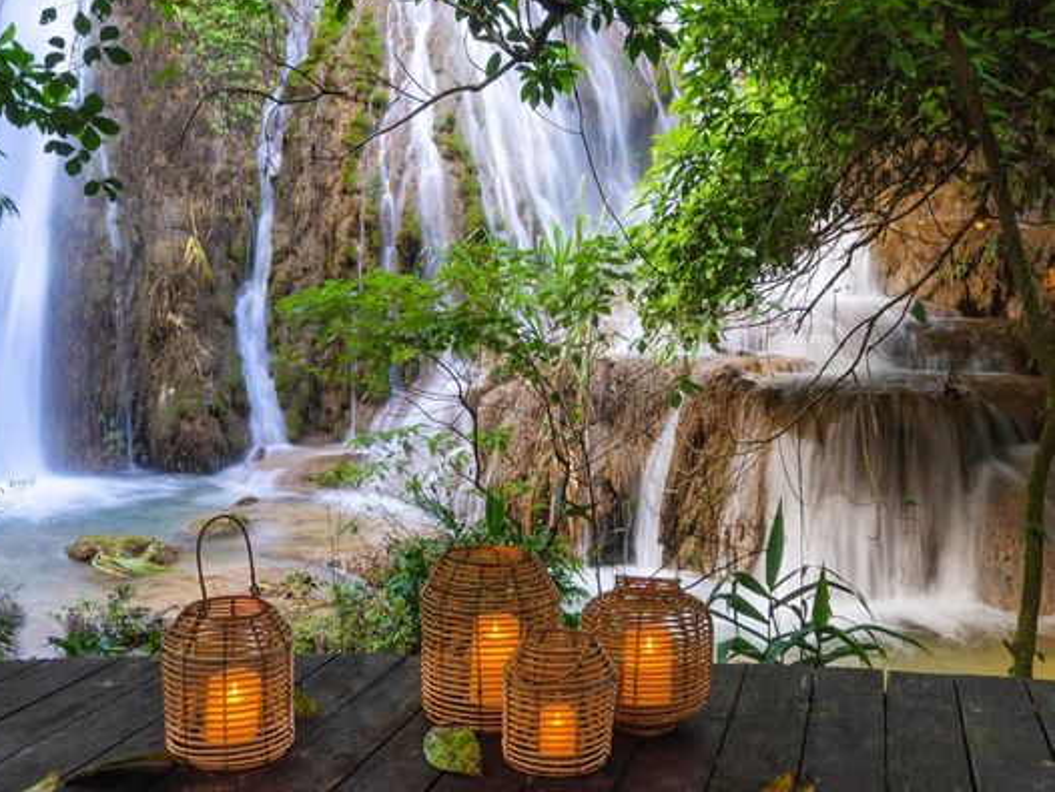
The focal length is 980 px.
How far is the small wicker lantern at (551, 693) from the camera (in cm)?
177.9
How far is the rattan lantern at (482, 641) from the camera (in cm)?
198.0
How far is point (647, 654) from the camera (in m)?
1.980
